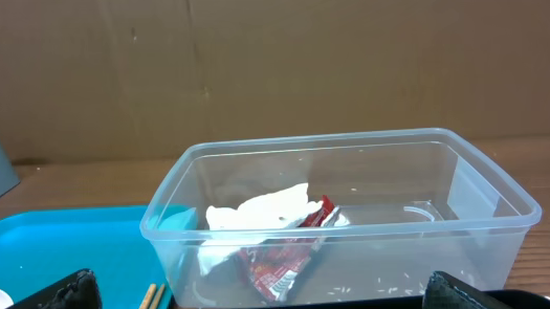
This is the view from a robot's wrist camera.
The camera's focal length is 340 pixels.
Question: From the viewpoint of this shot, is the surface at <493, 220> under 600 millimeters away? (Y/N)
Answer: Y

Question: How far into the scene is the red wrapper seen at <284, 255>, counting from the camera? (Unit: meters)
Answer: 0.28 meters

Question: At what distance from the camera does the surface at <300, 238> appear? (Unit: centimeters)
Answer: 26 centimeters

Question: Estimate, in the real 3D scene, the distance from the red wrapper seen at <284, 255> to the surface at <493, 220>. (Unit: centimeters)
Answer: 16 centimeters

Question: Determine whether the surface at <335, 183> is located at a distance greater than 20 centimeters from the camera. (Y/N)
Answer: Y

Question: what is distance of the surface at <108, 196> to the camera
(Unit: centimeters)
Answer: 54 centimeters

